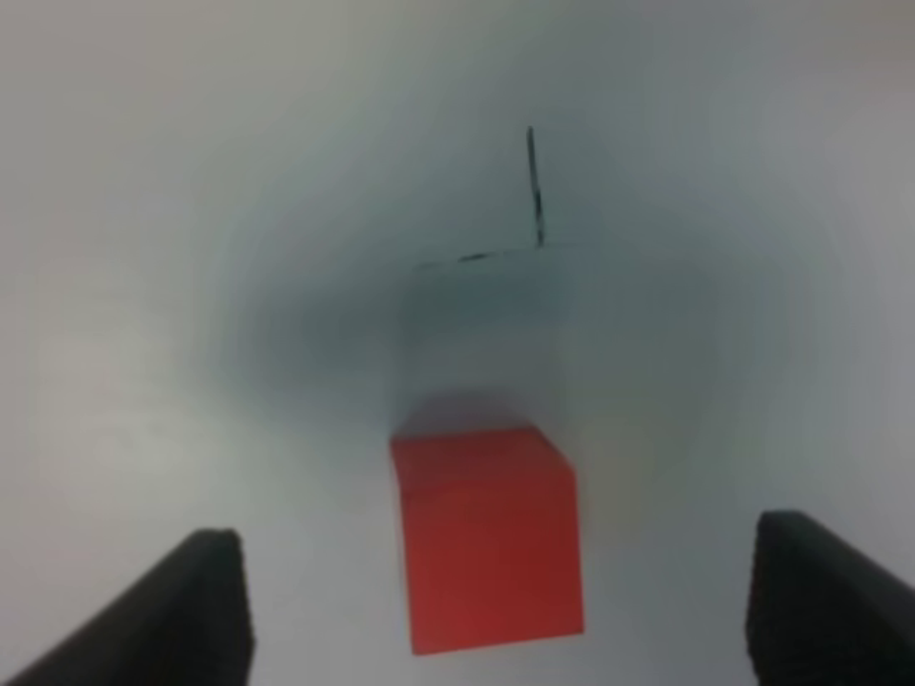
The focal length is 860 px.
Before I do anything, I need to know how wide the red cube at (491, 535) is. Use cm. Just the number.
4.0

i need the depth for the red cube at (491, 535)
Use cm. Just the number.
19.5

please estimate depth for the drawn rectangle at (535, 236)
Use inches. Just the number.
8.9

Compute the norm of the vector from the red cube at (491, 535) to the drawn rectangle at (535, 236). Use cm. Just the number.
7.9

